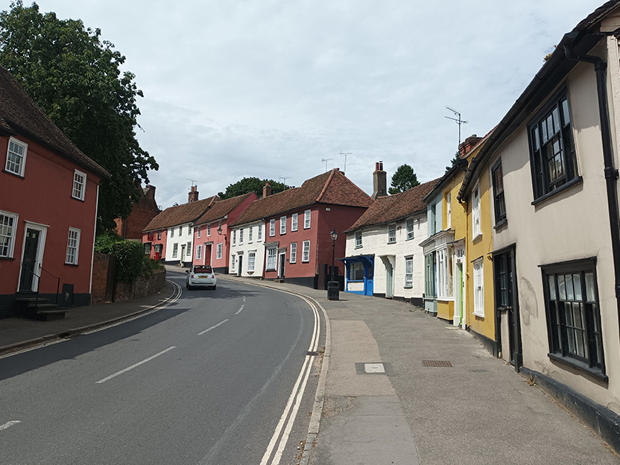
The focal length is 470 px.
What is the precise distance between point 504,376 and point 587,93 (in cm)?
580

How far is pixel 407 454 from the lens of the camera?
573 cm

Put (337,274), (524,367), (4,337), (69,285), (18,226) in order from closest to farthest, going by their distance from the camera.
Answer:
(524,367) → (4,337) → (18,226) → (69,285) → (337,274)

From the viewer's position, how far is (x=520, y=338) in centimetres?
983

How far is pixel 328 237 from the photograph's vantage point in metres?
40.1

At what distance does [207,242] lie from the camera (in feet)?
194

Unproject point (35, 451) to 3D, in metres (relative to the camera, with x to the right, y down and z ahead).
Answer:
(-3.18, 2.54, 5.60)

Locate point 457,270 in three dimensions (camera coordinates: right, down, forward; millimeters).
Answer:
(5638, 1462, 17741)

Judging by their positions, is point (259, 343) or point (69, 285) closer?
point (259, 343)

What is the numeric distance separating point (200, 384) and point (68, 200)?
14.8 metres

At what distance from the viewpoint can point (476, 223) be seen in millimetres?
14630

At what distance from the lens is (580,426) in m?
6.55

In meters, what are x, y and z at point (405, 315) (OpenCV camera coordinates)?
(4.33, 3.78, 21.30)

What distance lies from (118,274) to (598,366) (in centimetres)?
2224

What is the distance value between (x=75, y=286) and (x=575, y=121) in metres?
20.3

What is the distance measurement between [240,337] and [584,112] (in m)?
10.9

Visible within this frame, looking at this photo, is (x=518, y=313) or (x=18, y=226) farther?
(x=18, y=226)

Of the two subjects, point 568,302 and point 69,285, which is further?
point 69,285

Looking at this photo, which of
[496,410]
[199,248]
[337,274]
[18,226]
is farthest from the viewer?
[199,248]

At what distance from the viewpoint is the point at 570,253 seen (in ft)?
23.3

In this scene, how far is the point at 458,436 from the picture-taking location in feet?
20.7

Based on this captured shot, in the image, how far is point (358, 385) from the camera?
30.1 ft

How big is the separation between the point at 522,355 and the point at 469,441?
4367mm
